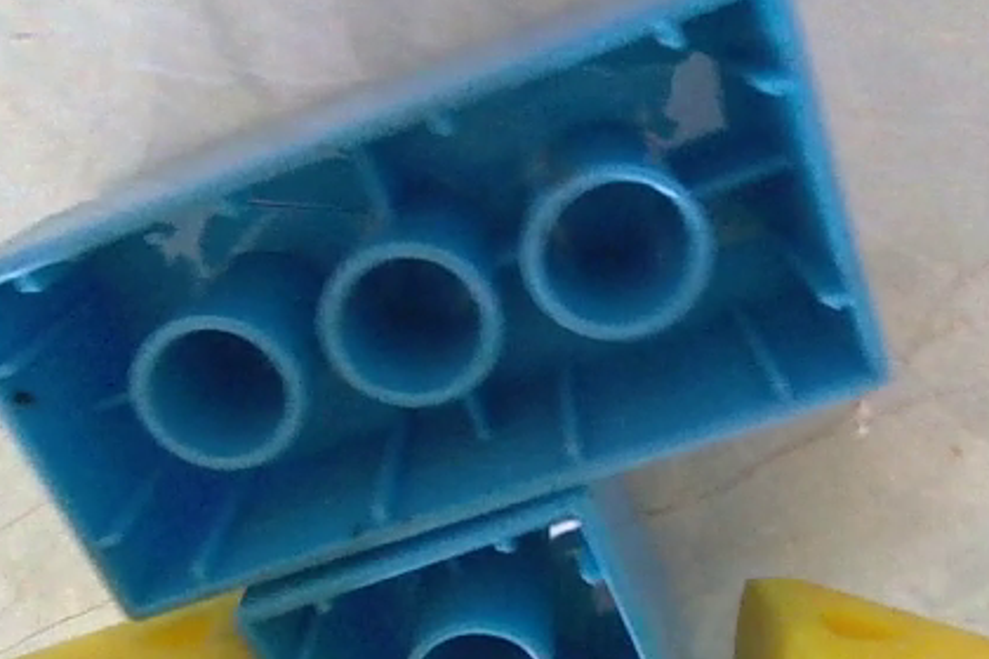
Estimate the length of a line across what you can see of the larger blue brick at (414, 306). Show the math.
True span ≈ 6.2 cm
Endpoints: (23, 441), (826, 164)
Apparent span = sqrt((826 - 23)^2 + (441 - 164)^2) = 849 px
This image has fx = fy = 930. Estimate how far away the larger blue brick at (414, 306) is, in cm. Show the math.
Depth = focal length * true span / apparent span = 930 * 6.2 / 849 = 6.8 cm
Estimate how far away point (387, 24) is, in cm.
8.2
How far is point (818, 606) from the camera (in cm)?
8.2
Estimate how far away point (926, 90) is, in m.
0.083
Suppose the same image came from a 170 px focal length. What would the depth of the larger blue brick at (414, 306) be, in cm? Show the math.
Depth = focal length * true span / apparent span = 170 * 6.2 / 849 = 1.2 cm
